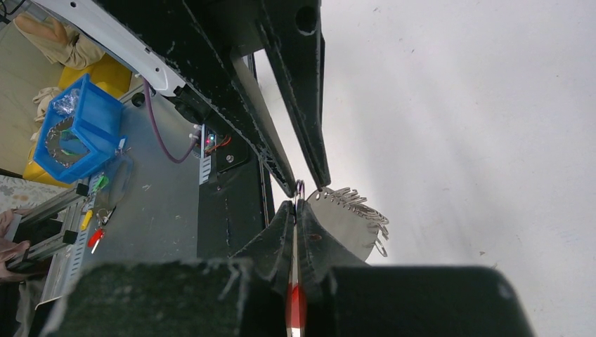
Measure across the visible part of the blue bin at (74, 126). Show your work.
Real span ~ 24.5 cm
Edges: (46, 171), (111, 96)
Span in the image = sqrt((111 - 46)**2 + (171 - 96)**2) = 99 px
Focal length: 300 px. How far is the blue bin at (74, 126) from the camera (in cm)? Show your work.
Distance = focal length * real span / span in the image = 300 * 24.5 / 99 = 74.2 cm
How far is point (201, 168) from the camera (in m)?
0.580
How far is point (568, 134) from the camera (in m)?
0.316
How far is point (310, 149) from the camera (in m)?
0.131
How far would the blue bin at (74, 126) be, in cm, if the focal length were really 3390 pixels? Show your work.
Distance = focal length * real span / span in the image = 3390 * 24.5 / 99 = 838.9 cm
